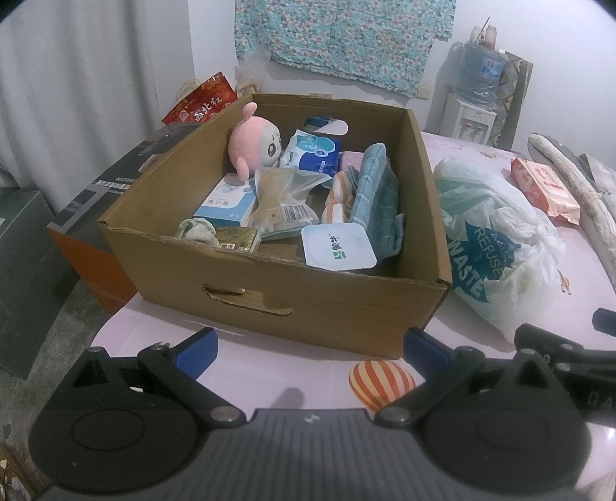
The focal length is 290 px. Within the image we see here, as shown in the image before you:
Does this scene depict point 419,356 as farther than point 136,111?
No

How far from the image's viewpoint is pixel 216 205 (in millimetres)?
335

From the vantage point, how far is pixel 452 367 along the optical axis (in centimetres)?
7.9

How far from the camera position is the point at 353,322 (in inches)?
7.72

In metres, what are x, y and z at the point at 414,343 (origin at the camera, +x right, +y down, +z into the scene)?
(0.045, 0.036, 0.114)

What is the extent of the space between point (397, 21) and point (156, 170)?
1715 millimetres

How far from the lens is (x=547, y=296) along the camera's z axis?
20.2 cm

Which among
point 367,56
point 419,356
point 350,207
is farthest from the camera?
point 367,56

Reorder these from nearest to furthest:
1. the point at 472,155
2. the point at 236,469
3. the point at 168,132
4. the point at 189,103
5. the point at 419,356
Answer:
the point at 236,469, the point at 419,356, the point at 472,155, the point at 168,132, the point at 189,103

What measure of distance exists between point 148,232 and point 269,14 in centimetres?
169.9

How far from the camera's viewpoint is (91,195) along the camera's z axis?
0.490 meters

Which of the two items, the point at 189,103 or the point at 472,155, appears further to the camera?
the point at 189,103

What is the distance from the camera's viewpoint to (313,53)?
54.93 inches

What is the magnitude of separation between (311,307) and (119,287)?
469 millimetres

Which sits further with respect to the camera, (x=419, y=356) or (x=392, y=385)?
(x=392, y=385)

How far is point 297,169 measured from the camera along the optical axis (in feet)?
1.087

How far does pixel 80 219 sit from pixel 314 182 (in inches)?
18.77

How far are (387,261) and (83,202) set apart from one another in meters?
0.620

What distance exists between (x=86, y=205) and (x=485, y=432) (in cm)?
68.2

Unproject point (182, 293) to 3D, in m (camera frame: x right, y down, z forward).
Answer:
(-0.108, 0.029, 0.226)

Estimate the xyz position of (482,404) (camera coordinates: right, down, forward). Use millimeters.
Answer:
(45, 37, 57)

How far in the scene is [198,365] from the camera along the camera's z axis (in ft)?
0.343

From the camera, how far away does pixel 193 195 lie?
1.051ft
